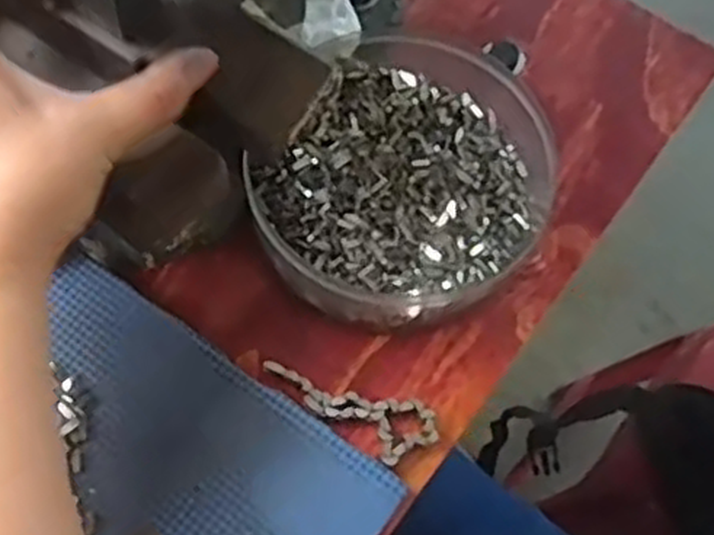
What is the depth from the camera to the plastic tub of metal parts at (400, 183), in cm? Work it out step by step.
Edges: (512, 74), (301, 299)
Actual size across the line of sight ≈ 14.4 cm
Apparent size = √((512 − 301)² + (299 − 74)²) = 308 px
Focal length ≈ 880 px
Distance = focal length × actual size ÷ apparent size = 880 × 14.4 ÷ 308 = 41.1 cm
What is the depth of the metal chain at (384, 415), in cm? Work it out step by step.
Edges: (264, 360), (404, 457)
Actual size across the line of sight ≈ 7.6 cm
Apparent size = √((404 − 264)² + (457 − 360)²) = 170 px
Distance = focal length × actual size ÷ apparent size = 880 × 7.6 ÷ 170 = 39.3 cm
